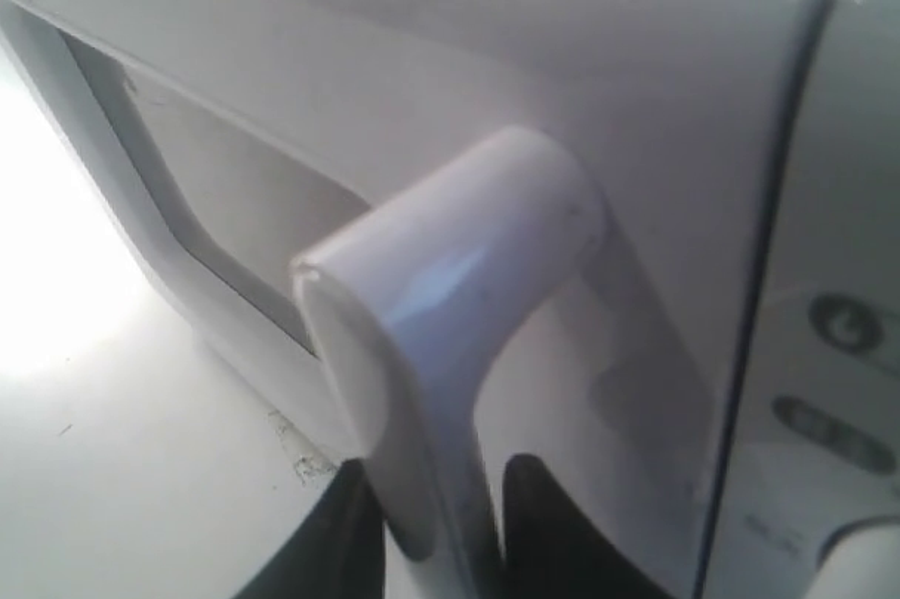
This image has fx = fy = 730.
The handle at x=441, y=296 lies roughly 5.3 cm from the fingertips.
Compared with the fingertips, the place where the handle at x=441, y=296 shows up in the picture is higher.
